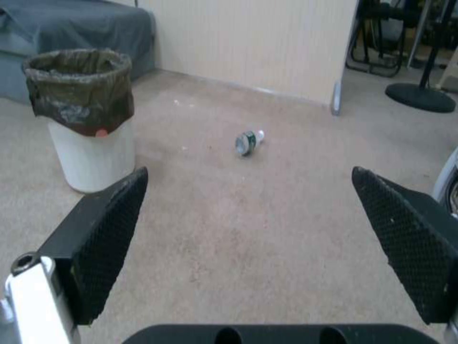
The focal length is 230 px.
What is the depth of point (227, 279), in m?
0.496
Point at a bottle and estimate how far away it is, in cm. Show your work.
Pixel: (248, 140)
Edges: (242, 133), (255, 147)
Span in the image = √((255 − 242)² + (147 − 133)²) = 19 px
Actual span ≈ 7.3 cm
Distance from the camera = focal length × actual span / span in the image = 230 × 7.3 / 19 = 88.4 cm
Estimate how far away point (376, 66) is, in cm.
234.7
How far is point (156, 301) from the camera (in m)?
0.456
